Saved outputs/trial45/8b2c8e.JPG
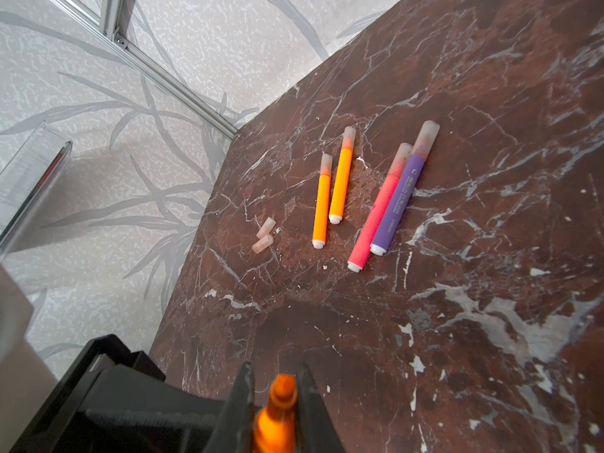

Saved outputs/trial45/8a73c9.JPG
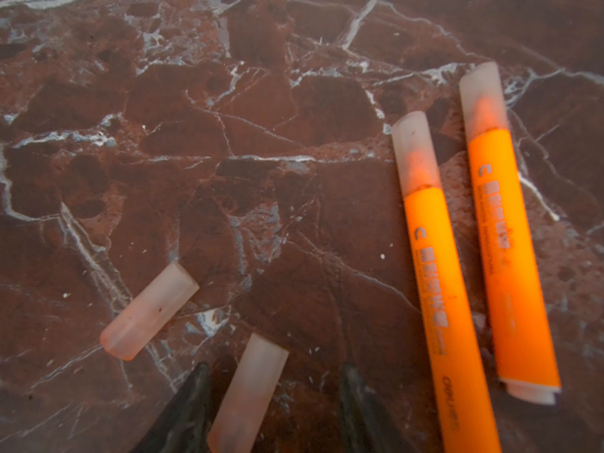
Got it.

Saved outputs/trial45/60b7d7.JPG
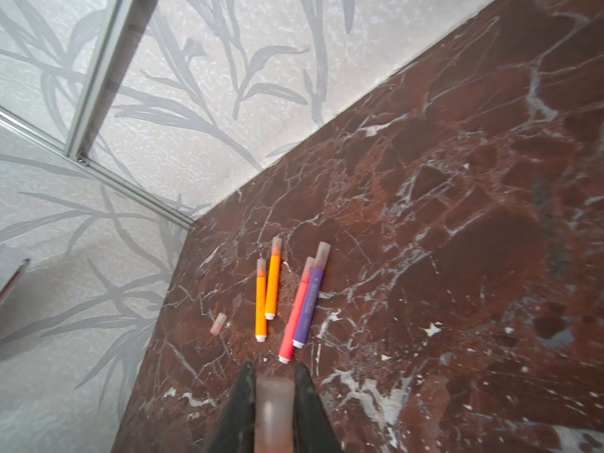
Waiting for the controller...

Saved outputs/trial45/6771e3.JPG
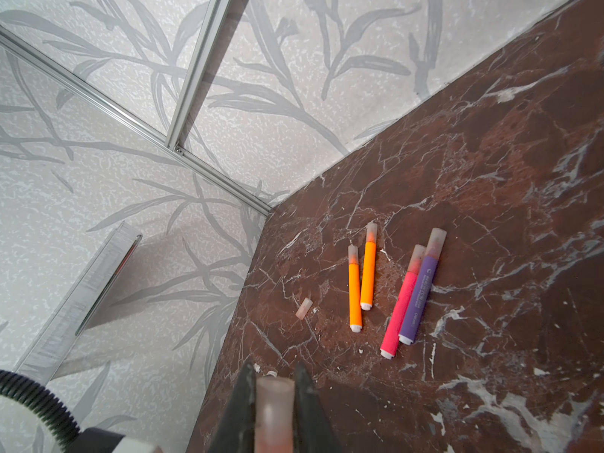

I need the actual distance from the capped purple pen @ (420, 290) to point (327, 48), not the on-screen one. 440 millimeters
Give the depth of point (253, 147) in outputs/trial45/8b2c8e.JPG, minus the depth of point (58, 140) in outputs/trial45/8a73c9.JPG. 509 millimeters
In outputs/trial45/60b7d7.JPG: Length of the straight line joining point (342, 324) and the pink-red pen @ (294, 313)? 67 millimeters
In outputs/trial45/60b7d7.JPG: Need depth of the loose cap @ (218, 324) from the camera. 452 millimeters
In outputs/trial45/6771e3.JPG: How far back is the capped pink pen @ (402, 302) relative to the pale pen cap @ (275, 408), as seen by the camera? 252 millimeters
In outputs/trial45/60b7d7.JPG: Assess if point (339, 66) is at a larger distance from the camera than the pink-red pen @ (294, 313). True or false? True
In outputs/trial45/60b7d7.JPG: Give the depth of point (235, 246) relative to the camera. 563 millimeters
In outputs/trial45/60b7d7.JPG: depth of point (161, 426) 438 millimeters
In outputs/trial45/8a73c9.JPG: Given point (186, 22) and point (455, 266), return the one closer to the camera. Point (455, 266)
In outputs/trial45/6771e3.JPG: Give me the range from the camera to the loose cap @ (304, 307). 468 millimeters
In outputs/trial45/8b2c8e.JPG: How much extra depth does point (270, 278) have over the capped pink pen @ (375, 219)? 98 millimeters
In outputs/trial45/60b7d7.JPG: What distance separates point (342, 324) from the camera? 303 millimeters
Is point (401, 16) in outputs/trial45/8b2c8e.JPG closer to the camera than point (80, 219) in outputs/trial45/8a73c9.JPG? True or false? False
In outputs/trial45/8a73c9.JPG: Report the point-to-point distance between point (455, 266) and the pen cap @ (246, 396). 91 millimeters
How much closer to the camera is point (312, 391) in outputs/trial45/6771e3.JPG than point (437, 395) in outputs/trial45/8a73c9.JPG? 24 millimeters
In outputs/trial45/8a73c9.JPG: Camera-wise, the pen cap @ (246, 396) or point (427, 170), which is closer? The pen cap @ (246, 396)
